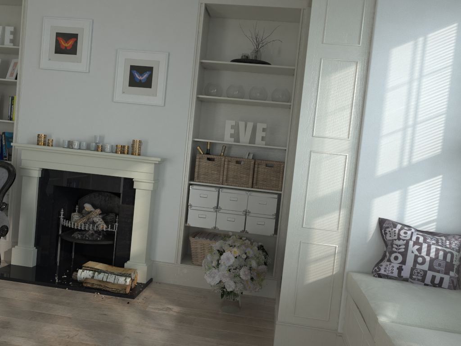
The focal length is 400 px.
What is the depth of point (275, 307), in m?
3.207
